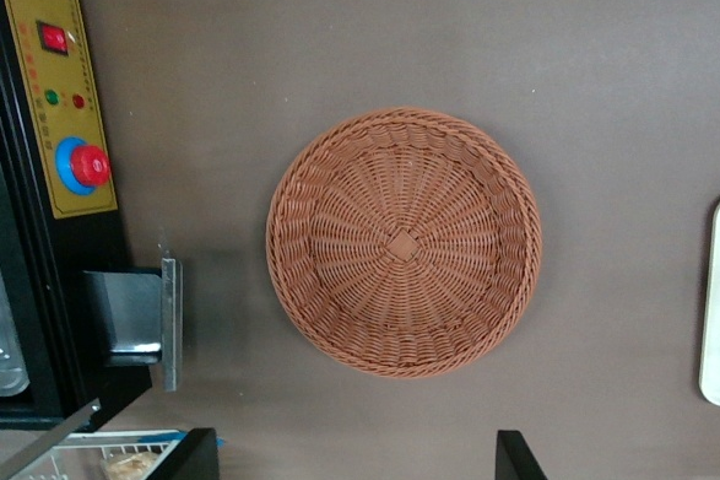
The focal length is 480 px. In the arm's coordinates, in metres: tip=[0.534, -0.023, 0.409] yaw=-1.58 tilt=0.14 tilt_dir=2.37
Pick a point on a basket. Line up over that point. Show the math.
Basket: pixel (404, 242)
Spot straight below the gripper: (415, 240)
Offset right in the picture ≈ -0.014 m
Offset up in the picture ≈ -0.003 m
Picture right, in the arm's axes = (cos(yaw), sin(yaw)) = (cos(-1.58), sin(-1.58)) = (-0.009, -1.000)
Picture up, in the arm's axes = (-sin(yaw), cos(yaw)) = (1.000, -0.009)
Move = offset right × picture right + offset up × picture up = -0.014 × (-0.009, -1.000) + (-0.003) × (1.000, -0.009) = (-0.003, 0.014) m
Goal = tip + move = (0.534, -0.023) + (-0.003, 0.014) = (0.531, -0.009) m
Length of the move = √((-0.003)² + 0.014²) = 0.014 m
Lined up already (within 0.02 m)? 0.014 < 0.02, so yes
